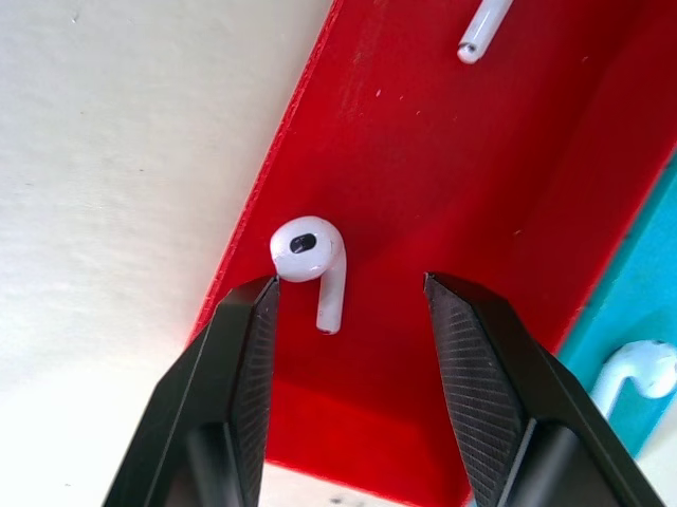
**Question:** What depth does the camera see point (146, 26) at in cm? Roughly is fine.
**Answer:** approx. 12 cm

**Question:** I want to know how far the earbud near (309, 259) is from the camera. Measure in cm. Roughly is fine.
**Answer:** approx. 11 cm

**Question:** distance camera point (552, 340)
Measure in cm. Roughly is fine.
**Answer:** approx. 11 cm

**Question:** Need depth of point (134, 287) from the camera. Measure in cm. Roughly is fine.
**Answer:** approx. 13 cm

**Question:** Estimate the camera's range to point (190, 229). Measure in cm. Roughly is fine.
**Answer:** approx. 13 cm

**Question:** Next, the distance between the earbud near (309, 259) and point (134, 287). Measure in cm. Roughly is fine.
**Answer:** approx. 6 cm

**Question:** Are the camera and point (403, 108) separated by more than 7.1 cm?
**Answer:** yes

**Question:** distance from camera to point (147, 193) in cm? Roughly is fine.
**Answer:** approx. 13 cm

